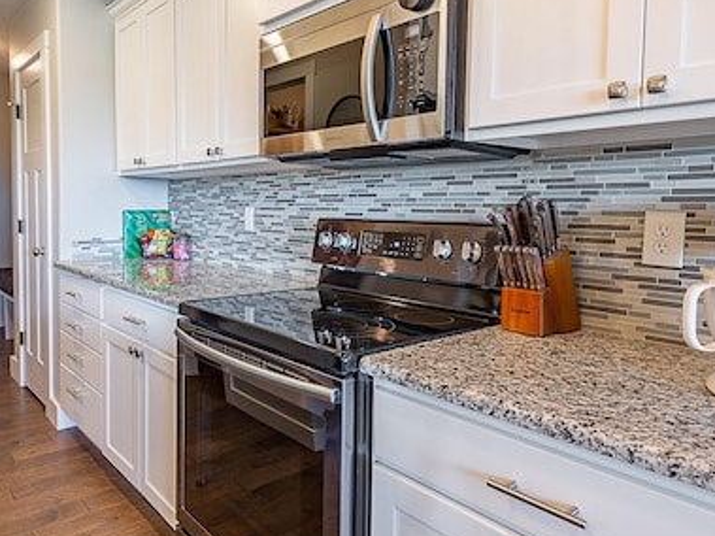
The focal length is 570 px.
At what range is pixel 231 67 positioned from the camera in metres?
2.03

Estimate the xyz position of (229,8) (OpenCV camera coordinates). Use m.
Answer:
(-0.48, -0.97, 2.02)

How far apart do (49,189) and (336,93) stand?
2.04m

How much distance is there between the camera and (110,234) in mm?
2956

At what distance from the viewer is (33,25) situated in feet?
9.95

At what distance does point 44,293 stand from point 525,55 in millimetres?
2823

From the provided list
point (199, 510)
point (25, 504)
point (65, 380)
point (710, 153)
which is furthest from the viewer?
point (65, 380)

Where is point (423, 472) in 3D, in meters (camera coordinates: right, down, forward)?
(0.11, 0.36, 1.04)

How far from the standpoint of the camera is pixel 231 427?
145cm

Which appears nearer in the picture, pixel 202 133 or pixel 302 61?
pixel 302 61

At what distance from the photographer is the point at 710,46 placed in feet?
3.15

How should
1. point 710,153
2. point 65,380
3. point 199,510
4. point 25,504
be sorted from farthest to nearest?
point 65,380
point 25,504
point 199,510
point 710,153

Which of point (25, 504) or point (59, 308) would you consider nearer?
point (25, 504)

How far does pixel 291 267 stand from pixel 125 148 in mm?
1232

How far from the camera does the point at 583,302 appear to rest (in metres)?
1.45

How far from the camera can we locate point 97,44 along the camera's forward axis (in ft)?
9.32

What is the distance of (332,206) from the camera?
6.88 ft

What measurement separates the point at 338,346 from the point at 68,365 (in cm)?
209

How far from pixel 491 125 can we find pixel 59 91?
7.93 feet

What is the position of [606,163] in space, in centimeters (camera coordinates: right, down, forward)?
(58, -25, 139)

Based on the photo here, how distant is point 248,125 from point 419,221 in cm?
72

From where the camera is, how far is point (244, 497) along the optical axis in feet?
4.72
